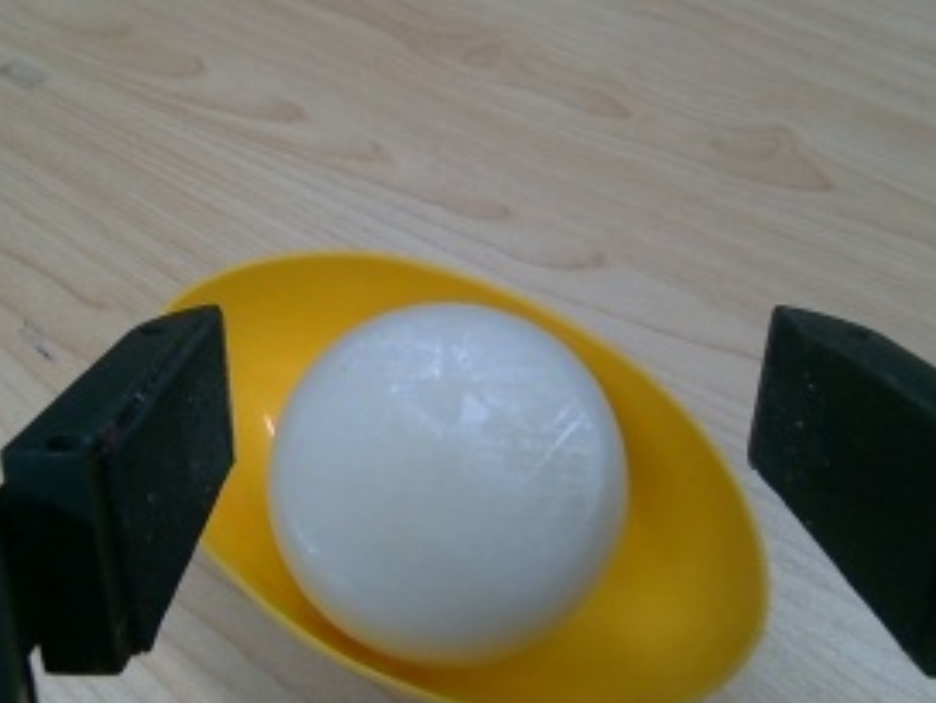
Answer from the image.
> If the robot picked up the white ball, would it need to carry it left or right to reach the shallow yellow bowl @ <653, 642>?
right
> Would the robot find the white ball too wide for its fingers, which open to 5 cm? Return a boolean.
true
> Which vertical direction in the frame gets the shallow yellow bowl @ <653, 642> over to the white ball?
up
